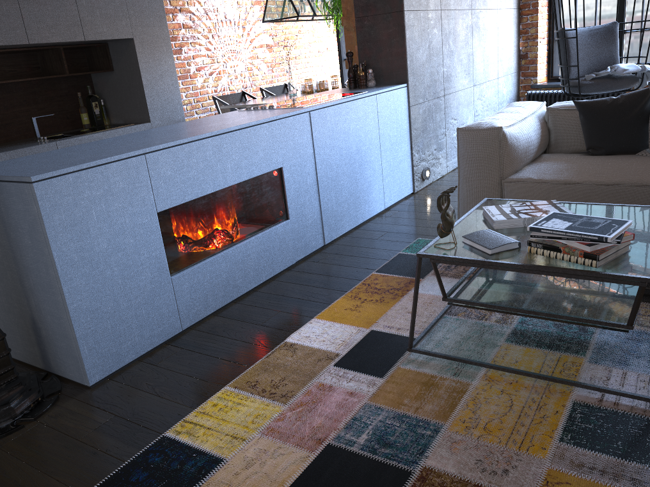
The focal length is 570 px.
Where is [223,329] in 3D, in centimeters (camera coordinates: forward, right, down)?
(256, -46, 39)

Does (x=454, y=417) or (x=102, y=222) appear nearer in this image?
(x=454, y=417)

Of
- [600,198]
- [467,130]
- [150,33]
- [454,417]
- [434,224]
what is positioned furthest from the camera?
[150,33]

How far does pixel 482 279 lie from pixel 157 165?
1.41m

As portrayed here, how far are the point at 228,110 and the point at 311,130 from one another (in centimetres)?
311

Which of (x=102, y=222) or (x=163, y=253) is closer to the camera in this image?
(x=102, y=222)

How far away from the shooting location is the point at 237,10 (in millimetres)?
6890

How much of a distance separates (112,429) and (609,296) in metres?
1.80

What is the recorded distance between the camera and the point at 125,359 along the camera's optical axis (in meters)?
2.31

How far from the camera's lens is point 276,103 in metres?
3.71

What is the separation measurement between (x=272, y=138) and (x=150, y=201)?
2.80 feet

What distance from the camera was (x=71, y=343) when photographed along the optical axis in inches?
84.5

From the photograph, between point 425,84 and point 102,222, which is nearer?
point 102,222

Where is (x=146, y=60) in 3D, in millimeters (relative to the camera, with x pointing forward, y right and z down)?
(5018, -1579, -1618)

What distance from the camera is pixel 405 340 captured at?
2.27 m

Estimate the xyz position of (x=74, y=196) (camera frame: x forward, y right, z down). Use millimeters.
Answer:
(2062, -910, -171)

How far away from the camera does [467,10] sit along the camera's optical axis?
505cm

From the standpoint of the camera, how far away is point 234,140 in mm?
2731

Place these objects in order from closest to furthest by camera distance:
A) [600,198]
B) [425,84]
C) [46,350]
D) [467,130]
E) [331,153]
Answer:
1. [46,350]
2. [600,198]
3. [467,130]
4. [331,153]
5. [425,84]

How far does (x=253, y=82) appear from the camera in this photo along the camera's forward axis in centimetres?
726

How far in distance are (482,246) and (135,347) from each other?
4.74ft

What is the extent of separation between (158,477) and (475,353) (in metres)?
1.18

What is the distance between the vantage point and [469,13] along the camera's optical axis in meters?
5.09
